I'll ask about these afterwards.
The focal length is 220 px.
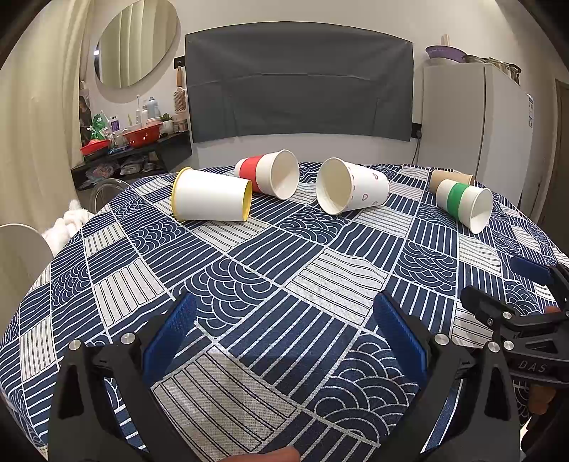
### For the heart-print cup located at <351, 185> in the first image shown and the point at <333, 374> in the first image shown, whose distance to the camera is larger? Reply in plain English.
Of the heart-print cup located at <351, 185> in the first image shown and the point at <333, 374> in the first image shown, the more distant from the viewpoint is the heart-print cup located at <351, 185> in the first image shown.

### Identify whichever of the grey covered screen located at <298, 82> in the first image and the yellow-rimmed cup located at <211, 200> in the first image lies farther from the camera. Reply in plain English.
As for the grey covered screen located at <298, 82> in the first image and the yellow-rimmed cup located at <211, 200> in the first image, the farther away is the grey covered screen.

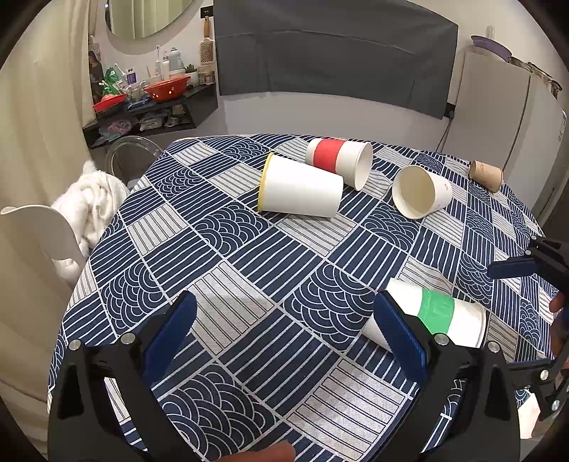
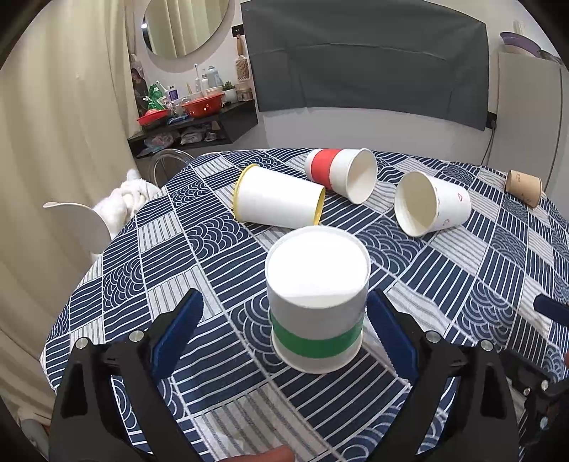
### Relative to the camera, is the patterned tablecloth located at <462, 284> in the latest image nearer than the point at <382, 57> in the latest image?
Yes

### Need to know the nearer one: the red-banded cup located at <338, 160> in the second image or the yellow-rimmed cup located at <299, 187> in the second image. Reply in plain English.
Comparing how far the red-banded cup located at <338, 160> in the second image and the yellow-rimmed cup located at <299, 187> in the second image are from the camera, the nearer is the yellow-rimmed cup.

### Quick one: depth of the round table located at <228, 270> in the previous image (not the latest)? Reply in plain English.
The image puts the round table located at <228, 270> in the previous image (not the latest) at a depth of 217 mm.

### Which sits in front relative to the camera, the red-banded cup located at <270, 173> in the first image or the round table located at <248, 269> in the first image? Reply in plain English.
Of the two, the red-banded cup located at <270, 173> in the first image and the round table located at <248, 269> in the first image, the one nearest the camera is the round table.

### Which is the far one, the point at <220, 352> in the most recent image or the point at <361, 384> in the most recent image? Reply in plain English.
Between the point at <220, 352> in the most recent image and the point at <361, 384> in the most recent image, the more distant from the lens is the point at <220, 352> in the most recent image.

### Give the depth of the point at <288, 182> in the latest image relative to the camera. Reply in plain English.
The depth of the point at <288, 182> in the latest image is 236 mm.

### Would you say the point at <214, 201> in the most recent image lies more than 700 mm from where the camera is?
No

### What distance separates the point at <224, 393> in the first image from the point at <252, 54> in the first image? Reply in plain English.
The real-world distance between the point at <224, 393> in the first image and the point at <252, 54> in the first image is approximately 1154 mm.

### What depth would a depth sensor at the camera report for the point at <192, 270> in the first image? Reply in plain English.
The depth of the point at <192, 270> in the first image is 203 mm.

